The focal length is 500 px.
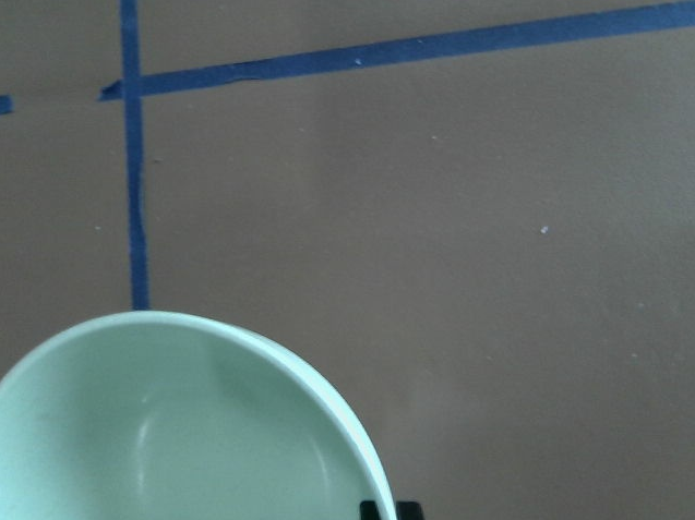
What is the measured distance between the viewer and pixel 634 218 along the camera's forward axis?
7.89 inches

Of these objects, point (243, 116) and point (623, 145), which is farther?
point (243, 116)

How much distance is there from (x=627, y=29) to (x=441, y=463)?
0.193 meters

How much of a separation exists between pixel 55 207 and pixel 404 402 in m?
0.200

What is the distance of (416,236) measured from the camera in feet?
0.718

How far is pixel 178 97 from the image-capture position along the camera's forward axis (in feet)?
0.797

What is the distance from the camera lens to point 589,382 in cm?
20.4

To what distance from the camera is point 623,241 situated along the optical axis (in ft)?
0.660

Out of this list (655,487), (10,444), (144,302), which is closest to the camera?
(10,444)

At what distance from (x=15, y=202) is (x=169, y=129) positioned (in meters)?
0.096

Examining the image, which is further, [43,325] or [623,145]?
[43,325]

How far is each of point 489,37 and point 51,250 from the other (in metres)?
0.234

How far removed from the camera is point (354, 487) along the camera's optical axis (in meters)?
0.186

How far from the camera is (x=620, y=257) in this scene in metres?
0.202

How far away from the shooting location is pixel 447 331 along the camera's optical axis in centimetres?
21.5

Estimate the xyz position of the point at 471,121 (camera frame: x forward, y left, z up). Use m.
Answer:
(0.213, -0.053, 0.059)

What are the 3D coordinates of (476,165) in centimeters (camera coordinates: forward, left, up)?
(21.3, -5.4, 4.0)

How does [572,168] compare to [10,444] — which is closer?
[10,444]

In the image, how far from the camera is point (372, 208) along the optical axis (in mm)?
223

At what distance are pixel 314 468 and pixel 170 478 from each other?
0.185 feet

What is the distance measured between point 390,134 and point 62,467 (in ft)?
0.602

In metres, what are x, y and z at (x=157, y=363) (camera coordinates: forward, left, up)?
(0.189, 0.071, -0.039)

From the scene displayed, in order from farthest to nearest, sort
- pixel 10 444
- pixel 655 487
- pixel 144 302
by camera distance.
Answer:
pixel 144 302 → pixel 655 487 → pixel 10 444
